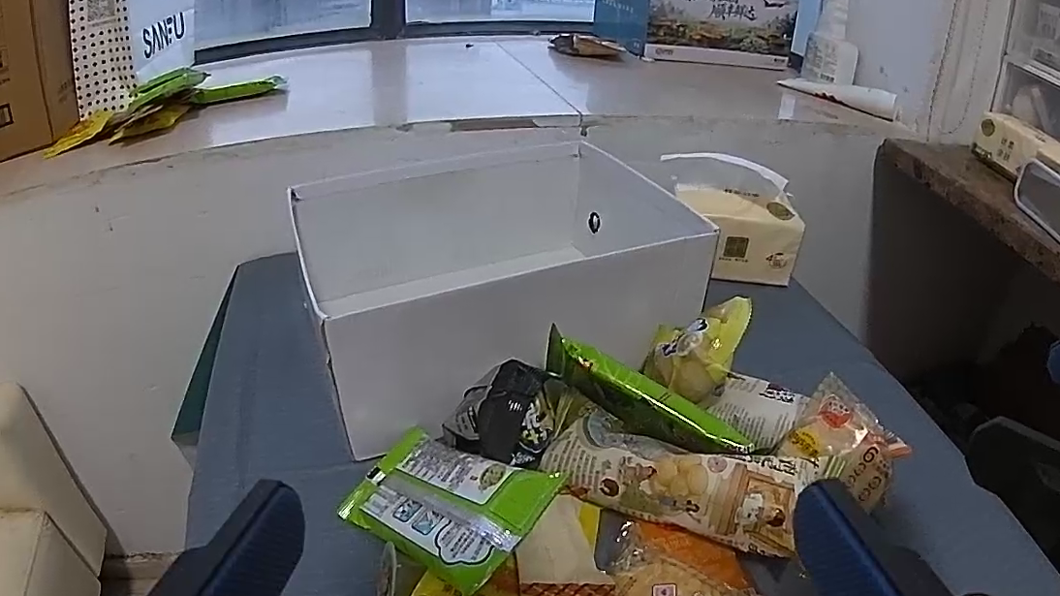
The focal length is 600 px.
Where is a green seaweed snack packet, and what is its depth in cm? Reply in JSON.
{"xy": [647, 408], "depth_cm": 34.1}
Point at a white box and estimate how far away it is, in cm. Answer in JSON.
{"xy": [496, 255], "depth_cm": 59.0}
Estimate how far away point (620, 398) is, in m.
0.348
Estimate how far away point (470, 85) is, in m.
0.705
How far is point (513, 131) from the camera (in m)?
0.603
